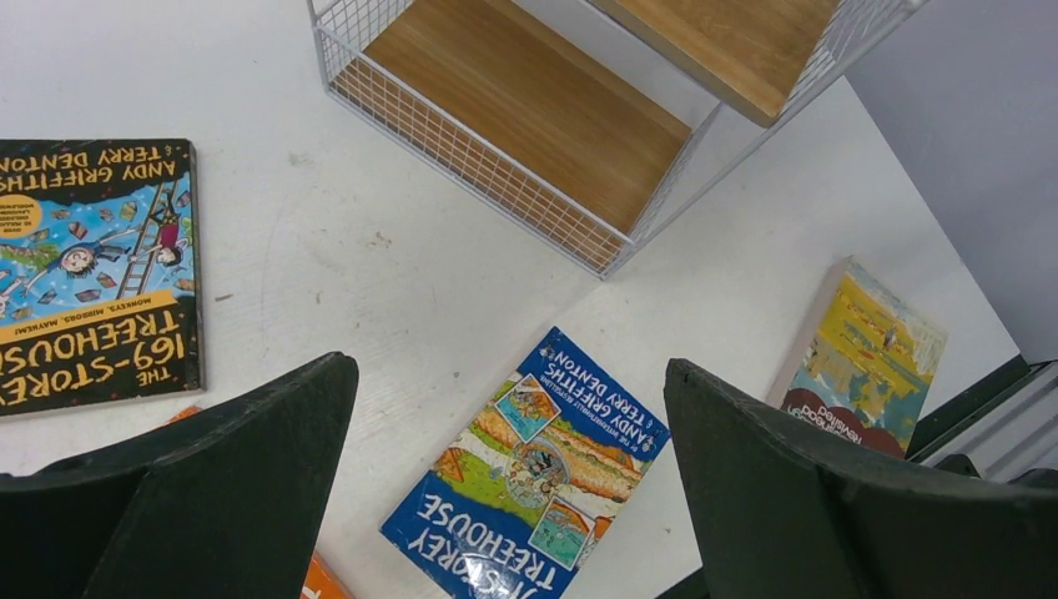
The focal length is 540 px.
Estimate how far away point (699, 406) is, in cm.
11.8
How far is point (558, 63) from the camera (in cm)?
52.9
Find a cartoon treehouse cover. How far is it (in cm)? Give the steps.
Pixel: (500, 521)
Edges: (466, 429), (596, 542)
Apparent size = √((596 − 466)² + (542 − 429)²) = 172 px
Real size ≈ 12.7 cm
Distance from the camera = focal length × real size ÷ apparent size = 540 × 12.7 ÷ 172 = 39.9 cm
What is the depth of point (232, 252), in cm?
41.6
